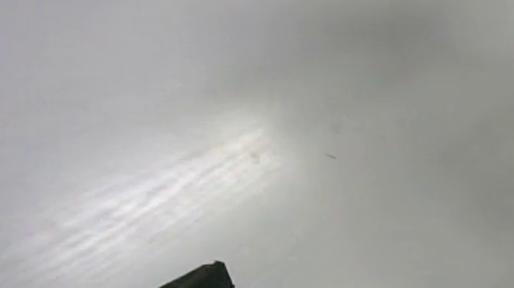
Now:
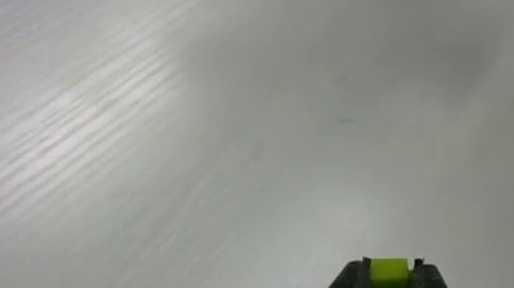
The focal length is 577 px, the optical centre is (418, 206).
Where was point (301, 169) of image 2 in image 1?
[287, 184]
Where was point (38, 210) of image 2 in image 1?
[77, 160]
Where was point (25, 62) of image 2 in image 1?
[97, 60]
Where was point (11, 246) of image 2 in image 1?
[50, 179]
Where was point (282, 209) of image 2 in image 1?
[264, 210]
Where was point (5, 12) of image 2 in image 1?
[93, 26]
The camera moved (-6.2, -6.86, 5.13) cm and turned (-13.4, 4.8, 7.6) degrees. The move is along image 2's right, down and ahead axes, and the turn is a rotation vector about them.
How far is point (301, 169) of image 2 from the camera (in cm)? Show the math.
Match in image 1: (287, 184)
Lens distortion: small
Corrected for the turn = (287, 184) rotated by (13.4, -4.8, -7.6) degrees = (218, 66)
Disparity in y = 66 - 169 = -103 px
Pixels from centre = 66 - 206 = -140 px
Depth = (focal length * move down - pixels from centre * move ahead) / disparity = (577 * (-6.86) - (-140) * 5.13) / (-103) = (-3958.22 - (-718.2)) / (-103) = -3240.02 / (-103) = 31.5 cm
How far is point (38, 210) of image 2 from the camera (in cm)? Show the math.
Match in image 1: (77, 160)
Lens distortion: small
Corrected for the turn = (77, 160) rotated by (13.4, -4.8, -7.6) degrees = (-20, 67)
Disparity in y = 67 - 210 = -143 px
Pixels from centre = 67 - 206 = -139 px
Depth = (focal length * move down - pixels from centre * move ahead) / disparity = (577 * (-6.86) - (-139) * 5.13) / (-143) = (-3958.22 - (-713.07)) / (-143) = -3245.15 / (-143) = 22.7 cm
